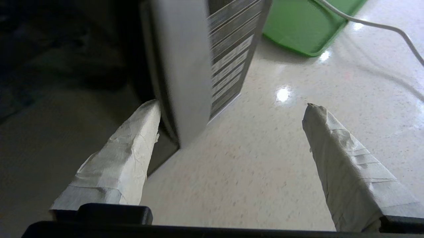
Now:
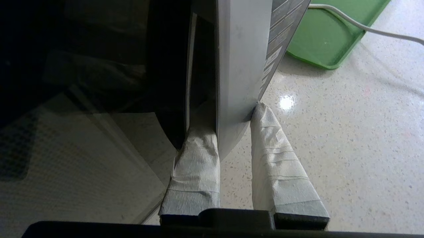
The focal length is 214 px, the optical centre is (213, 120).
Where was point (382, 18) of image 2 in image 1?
[366, 8]
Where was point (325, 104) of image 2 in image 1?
[306, 88]
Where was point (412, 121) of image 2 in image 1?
[386, 105]
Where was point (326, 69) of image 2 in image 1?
[309, 56]
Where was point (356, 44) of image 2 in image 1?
[339, 33]
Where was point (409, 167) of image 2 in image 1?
[380, 146]
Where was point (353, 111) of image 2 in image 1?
[332, 96]
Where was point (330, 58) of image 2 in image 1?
[313, 45]
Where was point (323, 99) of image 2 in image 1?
[304, 84]
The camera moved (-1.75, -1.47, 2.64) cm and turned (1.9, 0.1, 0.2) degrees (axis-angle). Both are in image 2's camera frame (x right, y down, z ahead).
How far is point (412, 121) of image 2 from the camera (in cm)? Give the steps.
Match in image 1: (386, 105)
Lens distortion: small
With the camera's turn undone = (386, 105) rotated by (-1.9, -0.1, -0.2) degrees = (385, 112)
Disparity in x = 385 - 412 = -27 px
Pixels from centre = 385 - 213 = 172 px
Depth = (focal length * move right - pixels from centre * move ahead) / disparity = (214 * (-1.75) - 172 * 2.64) / (-27) = (-374.5 - 454.08) / (-27) = -828.58 / (-27) = 30.7 cm
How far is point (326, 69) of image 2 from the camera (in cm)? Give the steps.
Match in image 1: (309, 56)
Lens distortion: small
With the camera's turn undone = (309, 56) rotated by (-1.9, -0.1, -0.2) degrees = (307, 63)
Disparity in x = 307 - 326 = -19 px
Pixels from centre = 307 - 213 = 94 px
Depth = (focal length * move right - pixels from centre * move ahead) / disparity = (214 * (-1.75) - 94 * 2.64) / (-19) = (-374.5 - 248.16) / (-19) = -622.66 / (-19) = 32.8 cm
